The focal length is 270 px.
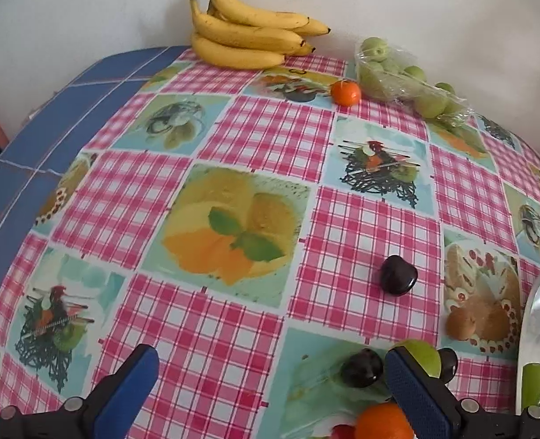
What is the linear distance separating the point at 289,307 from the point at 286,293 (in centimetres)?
1.1

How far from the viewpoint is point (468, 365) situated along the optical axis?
15.3cm

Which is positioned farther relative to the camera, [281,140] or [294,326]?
[281,140]

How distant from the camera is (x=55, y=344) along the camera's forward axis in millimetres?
154

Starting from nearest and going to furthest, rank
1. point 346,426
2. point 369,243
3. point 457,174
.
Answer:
1. point 346,426
2. point 369,243
3. point 457,174

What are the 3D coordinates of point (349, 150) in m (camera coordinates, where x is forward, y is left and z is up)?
(0.275, -0.083, 0.076)

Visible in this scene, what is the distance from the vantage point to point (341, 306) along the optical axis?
18.2 centimetres

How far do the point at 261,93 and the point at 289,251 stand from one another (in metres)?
0.230

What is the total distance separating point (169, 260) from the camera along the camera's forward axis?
0.200 meters

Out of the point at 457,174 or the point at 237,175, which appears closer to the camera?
the point at 237,175

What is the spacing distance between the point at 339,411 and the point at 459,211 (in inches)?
9.12

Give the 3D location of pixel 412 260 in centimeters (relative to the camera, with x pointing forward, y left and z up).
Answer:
(20.4, -12.0, -3.1)

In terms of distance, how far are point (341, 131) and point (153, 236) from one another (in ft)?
0.736

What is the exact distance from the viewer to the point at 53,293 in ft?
0.586

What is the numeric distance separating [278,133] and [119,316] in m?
0.233

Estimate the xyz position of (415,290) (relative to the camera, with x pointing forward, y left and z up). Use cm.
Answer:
(19.0, -11.8, -5.3)

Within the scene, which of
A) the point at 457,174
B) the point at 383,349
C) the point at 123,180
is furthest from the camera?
the point at 457,174

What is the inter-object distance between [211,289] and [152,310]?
0.156 feet

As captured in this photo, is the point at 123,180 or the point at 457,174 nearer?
the point at 123,180

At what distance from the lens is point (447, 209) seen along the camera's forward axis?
0.238 m

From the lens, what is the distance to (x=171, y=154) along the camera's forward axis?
26.7 cm

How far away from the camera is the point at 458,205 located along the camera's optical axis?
0.802ft

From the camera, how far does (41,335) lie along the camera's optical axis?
0.511 feet
